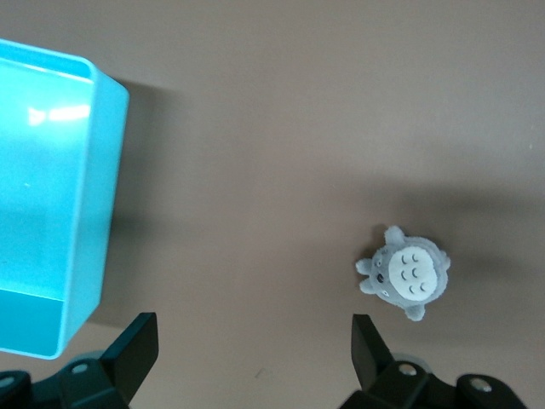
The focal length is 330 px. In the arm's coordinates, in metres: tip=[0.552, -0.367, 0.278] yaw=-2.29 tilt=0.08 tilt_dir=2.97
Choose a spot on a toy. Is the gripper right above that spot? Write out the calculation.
Toy: at (410, 273)
Spot straight below the gripper: (258, 222)
Offset right in the image ≈ 0.180 m
Offset up in the image ≈ -0.054 m
Image right, in the arm's axes = (cos(yaw), sin(yaw)) = (cos(-2.29), sin(-2.29)) = (-0.659, -0.752)
Image up, in the arm's axes = (-sin(yaw), cos(yaw)) = (0.752, -0.659)
Move = offset right · image right + offset up · image up = 0.180 · (-0.659, -0.752) + (-0.054) · (0.752, -0.659) = (-0.159, -0.100) m
Goal = tip + move = (0.552, -0.367) + (-0.159, -0.100) = (0.393, -0.467) m
Distance to move = √((-0.159)² + (-0.100)²) = 0.188 m
Lined up (within 0.02 m)? 0.188 ≥ 0.02, so no
